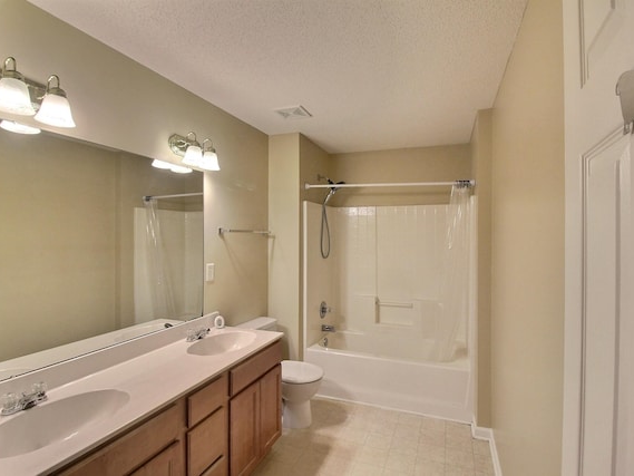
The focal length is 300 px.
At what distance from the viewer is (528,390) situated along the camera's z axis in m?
1.24

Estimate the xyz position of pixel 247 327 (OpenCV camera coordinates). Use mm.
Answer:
(-579, 754, 2549)

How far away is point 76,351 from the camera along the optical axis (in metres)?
1.49

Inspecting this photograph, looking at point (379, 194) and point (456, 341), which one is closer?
point (456, 341)

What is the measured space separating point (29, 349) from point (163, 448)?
0.72 m

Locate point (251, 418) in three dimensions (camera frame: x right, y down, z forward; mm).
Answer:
(-392, 1088, 1814)

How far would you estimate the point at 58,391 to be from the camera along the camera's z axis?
1336mm

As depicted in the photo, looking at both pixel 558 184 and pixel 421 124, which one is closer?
pixel 558 184

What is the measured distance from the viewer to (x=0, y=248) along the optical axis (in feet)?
4.08

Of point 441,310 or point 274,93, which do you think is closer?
point 274,93

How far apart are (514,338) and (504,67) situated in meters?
1.55

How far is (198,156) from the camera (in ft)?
6.94

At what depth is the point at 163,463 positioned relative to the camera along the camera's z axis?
1.25 m

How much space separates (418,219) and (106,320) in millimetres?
2889

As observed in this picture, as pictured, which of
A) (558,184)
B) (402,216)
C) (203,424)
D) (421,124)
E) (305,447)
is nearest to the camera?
(558,184)

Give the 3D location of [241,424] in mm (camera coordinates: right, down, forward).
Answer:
(-431, 1067, 1729)

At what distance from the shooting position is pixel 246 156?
106 inches

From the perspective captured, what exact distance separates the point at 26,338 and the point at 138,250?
630 millimetres

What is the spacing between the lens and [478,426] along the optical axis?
2.26 metres

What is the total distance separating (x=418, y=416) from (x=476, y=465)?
0.61 meters

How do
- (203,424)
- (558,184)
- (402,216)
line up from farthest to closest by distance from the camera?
(402,216)
(203,424)
(558,184)

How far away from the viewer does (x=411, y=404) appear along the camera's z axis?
2.60m

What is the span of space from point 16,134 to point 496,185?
262cm
